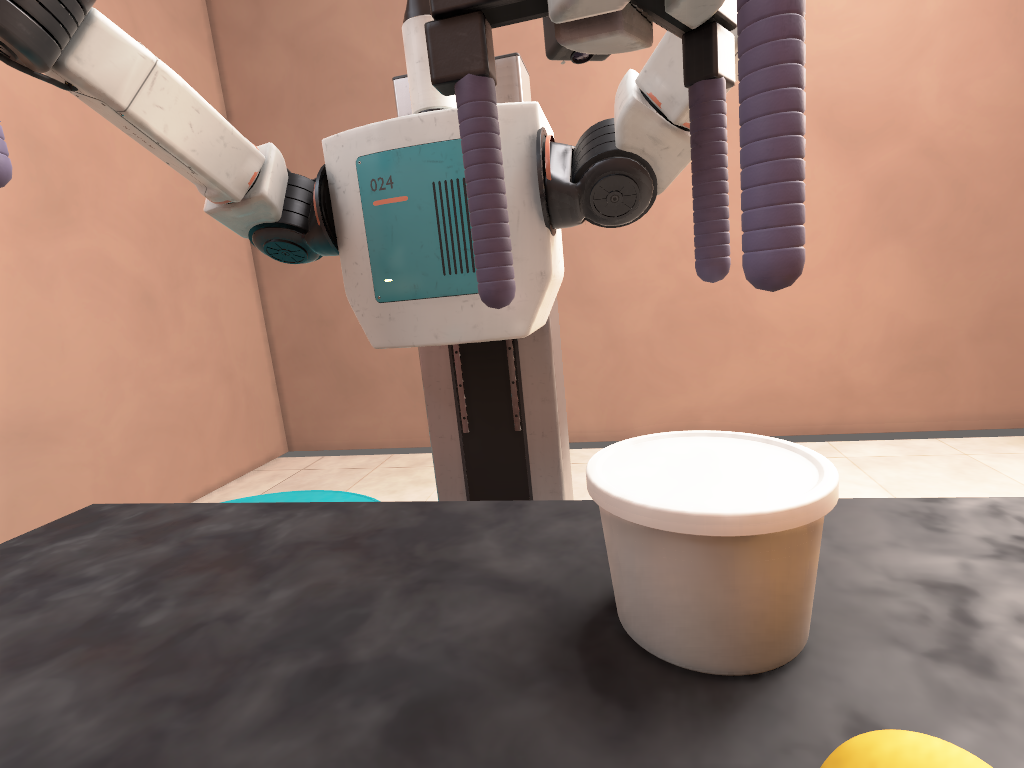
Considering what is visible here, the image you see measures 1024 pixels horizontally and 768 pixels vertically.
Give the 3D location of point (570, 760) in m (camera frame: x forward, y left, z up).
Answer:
(0.180, -0.020, -0.129)

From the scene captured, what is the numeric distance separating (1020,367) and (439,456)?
8.141 feet

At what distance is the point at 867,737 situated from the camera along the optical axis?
0.409 feet

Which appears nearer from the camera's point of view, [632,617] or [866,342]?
[632,617]

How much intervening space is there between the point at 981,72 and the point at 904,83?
25.3 centimetres

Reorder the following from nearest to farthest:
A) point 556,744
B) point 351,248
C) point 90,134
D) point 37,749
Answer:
point 556,744, point 37,749, point 351,248, point 90,134

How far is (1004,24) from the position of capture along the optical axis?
1.917 meters

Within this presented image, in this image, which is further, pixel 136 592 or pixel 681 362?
pixel 681 362

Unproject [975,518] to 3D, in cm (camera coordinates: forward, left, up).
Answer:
(31.0, -27.4, -7.9)

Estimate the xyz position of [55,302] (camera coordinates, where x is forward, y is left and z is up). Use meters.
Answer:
(1.773, 1.543, 0.275)

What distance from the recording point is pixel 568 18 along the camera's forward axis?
0.195m

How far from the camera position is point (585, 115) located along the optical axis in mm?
2268

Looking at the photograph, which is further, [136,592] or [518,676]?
[136,592]

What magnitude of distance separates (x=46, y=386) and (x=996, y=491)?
3.078m

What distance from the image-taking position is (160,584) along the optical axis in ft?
1.077

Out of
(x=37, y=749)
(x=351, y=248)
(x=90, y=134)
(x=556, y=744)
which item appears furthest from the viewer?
(x=90, y=134)

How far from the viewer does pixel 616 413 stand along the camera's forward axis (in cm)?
250.0

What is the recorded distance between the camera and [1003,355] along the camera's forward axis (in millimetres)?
2126

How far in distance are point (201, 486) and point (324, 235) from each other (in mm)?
2046

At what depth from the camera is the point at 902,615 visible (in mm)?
234

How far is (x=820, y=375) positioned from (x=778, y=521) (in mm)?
2440

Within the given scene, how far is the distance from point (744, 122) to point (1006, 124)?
106.85 inches

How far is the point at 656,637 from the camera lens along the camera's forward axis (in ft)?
0.719
